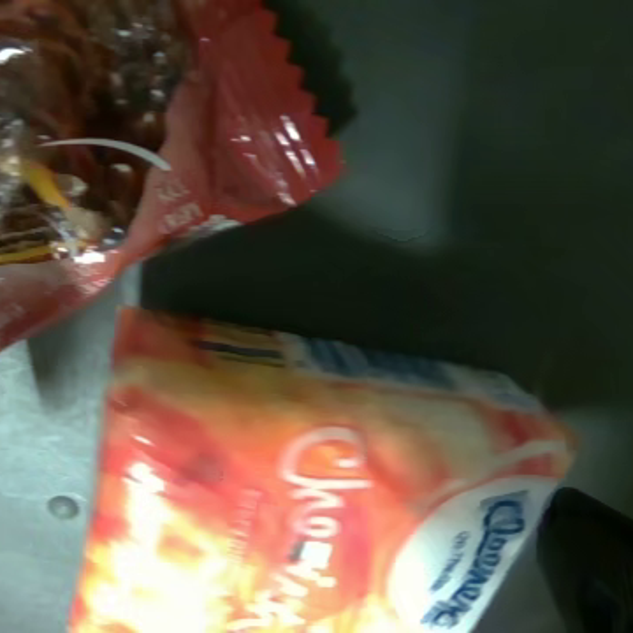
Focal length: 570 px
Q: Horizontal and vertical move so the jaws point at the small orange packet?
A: Right: 1.1 cm, up: 1.6 cm
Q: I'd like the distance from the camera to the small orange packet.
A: 8.2 cm
